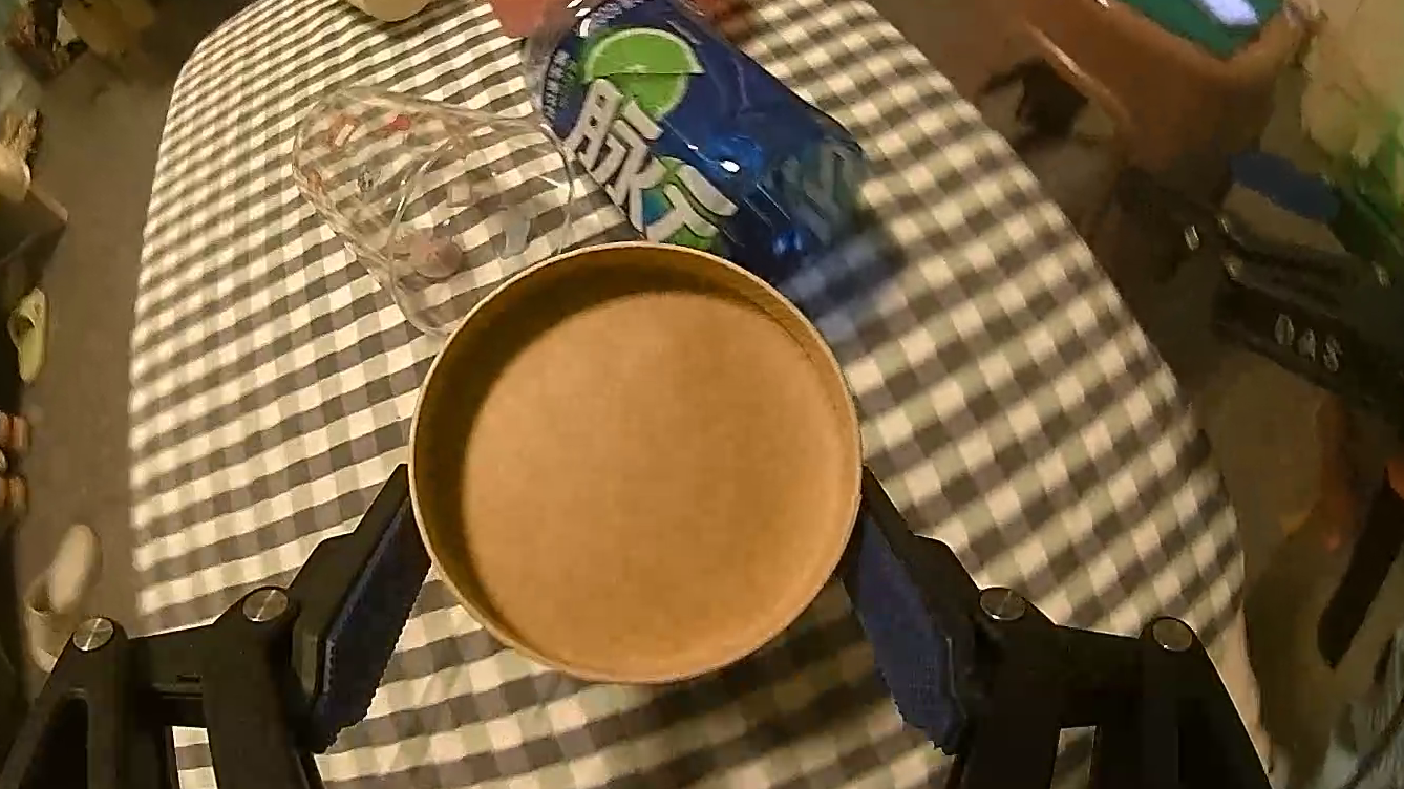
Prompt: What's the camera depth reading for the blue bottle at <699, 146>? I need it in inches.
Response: about 6.4 inches

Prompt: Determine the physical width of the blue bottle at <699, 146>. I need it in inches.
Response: about 2.3 inches

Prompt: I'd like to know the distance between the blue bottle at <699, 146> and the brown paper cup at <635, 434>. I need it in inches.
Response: about 3.4 inches

